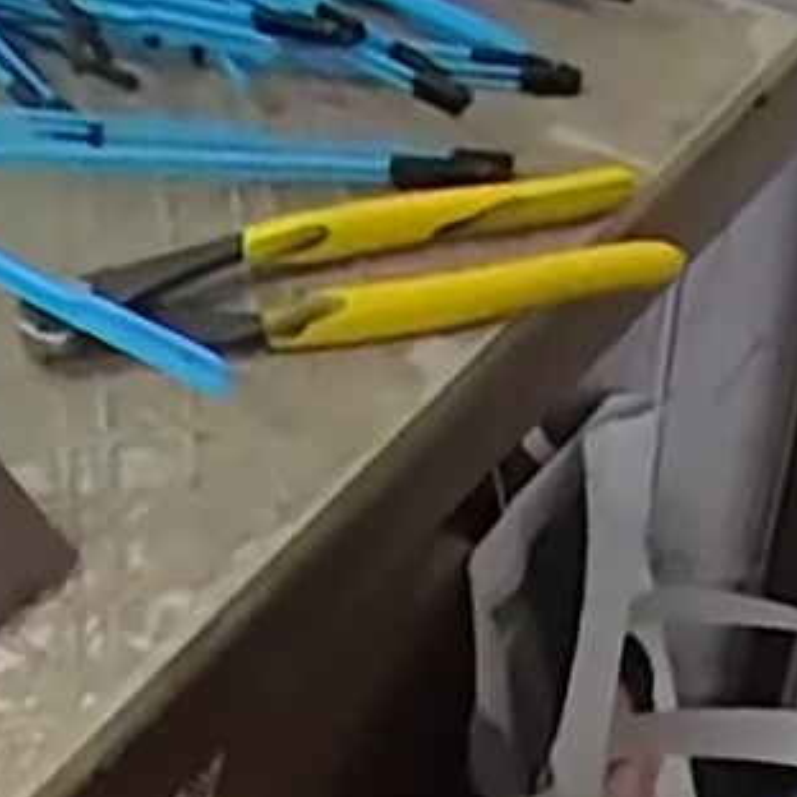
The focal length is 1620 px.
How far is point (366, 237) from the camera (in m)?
0.41
